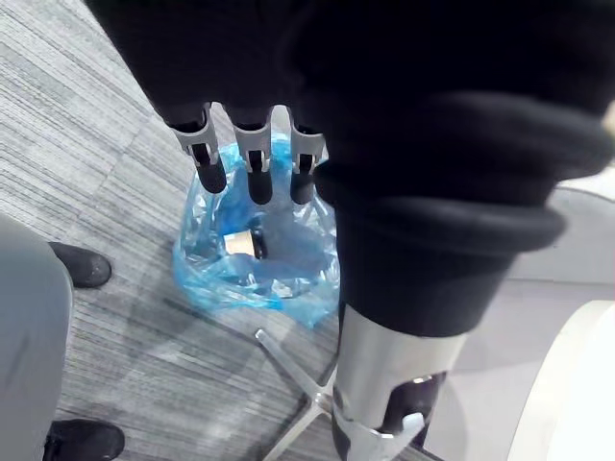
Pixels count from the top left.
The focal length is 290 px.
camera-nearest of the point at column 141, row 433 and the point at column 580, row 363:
The point at column 580, row 363
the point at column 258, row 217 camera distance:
58.1 cm
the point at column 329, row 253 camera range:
47.2 cm
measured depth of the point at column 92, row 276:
47.5 cm
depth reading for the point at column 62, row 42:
47.7 cm
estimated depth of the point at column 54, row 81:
47.2 cm
